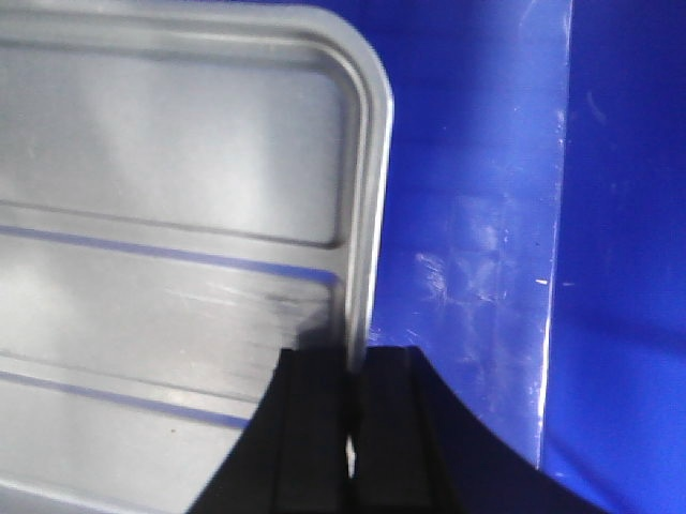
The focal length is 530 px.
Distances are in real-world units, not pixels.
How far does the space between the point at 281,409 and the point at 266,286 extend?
45 millimetres

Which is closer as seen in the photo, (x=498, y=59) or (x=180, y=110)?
(x=180, y=110)

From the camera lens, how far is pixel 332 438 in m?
0.08

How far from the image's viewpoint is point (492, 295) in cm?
25.2

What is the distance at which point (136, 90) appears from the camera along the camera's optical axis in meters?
0.13

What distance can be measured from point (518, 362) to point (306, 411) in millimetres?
181

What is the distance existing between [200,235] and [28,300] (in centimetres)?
5.5

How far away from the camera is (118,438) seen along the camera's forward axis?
150mm

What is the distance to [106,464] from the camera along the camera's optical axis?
152 millimetres

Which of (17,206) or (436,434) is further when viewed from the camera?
(17,206)

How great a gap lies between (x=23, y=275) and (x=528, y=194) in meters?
0.21

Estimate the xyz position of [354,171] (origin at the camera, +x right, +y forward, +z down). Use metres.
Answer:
(0.003, 0.121, -0.016)

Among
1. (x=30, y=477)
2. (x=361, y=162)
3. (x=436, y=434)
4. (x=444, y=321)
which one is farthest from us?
(x=444, y=321)

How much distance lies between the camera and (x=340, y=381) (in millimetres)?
99

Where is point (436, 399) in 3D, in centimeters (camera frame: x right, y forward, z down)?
(1.6, 9.1, 2.7)

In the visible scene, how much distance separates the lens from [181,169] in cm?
13.1

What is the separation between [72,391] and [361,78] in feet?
0.38

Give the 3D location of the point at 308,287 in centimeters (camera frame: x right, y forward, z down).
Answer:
(-0.8, 12.9, 1.2)

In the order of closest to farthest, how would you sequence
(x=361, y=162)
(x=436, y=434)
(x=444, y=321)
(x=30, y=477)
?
(x=436, y=434) → (x=361, y=162) → (x=30, y=477) → (x=444, y=321)

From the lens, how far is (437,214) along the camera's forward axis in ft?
0.85

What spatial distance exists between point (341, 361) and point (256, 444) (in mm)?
28

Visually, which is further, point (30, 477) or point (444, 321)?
point (444, 321)

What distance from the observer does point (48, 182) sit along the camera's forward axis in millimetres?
140
